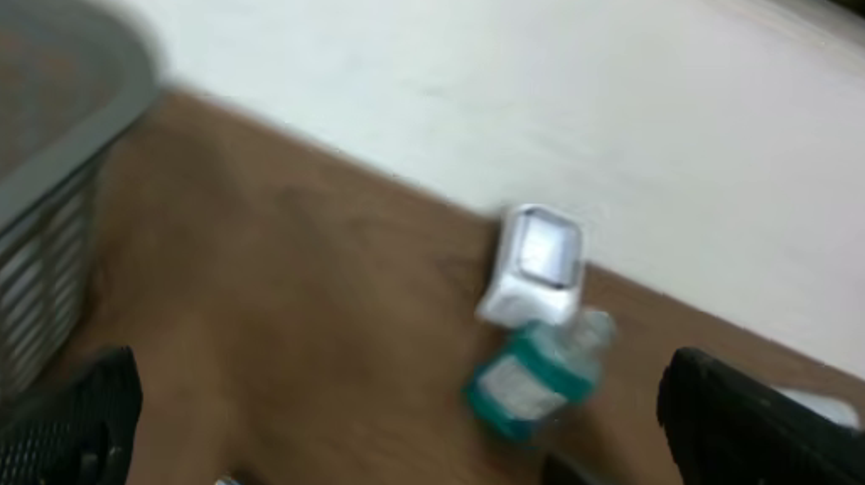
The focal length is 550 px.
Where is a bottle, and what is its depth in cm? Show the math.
Position in the image: (540, 376)
Endpoints: (513, 335), (581, 402)
Size in pixels = √((581 - 513)² + (402 - 335)²) = 95 px
Physical size ≈ 7.5 cm
Distance = focal length × physical size / size in pixels = 550 × 7.5 / 95 = 43.4 cm
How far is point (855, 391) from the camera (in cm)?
76.0
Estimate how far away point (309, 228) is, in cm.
60.8
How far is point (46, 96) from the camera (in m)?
0.332
